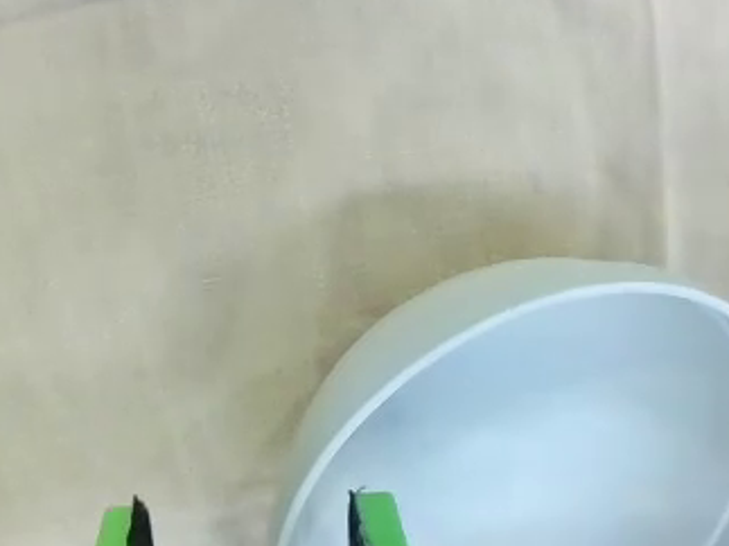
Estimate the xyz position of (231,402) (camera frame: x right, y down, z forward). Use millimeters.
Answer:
(-29, 29, 179)

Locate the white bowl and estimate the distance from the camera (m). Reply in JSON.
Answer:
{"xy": [545, 454], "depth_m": 0.180}

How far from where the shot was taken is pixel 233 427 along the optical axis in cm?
18.1

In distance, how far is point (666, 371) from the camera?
6.53 inches

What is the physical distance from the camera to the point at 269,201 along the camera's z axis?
0.541 ft

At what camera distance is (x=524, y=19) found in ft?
0.53

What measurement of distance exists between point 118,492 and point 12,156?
8.3 cm

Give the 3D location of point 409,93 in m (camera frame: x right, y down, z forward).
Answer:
(0.009, -0.036, 0.164)

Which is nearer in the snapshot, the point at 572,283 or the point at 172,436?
the point at 572,283

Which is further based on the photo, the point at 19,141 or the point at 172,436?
the point at 172,436

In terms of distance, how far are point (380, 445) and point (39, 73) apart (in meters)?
0.10

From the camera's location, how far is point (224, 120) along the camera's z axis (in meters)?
0.16

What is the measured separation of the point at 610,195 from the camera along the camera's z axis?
185 millimetres

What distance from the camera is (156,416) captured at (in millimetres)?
177

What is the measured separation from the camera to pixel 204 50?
0.495ft

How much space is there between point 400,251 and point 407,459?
4.5 centimetres

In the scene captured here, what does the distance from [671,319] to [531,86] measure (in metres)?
0.06

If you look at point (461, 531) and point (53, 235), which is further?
point (461, 531)
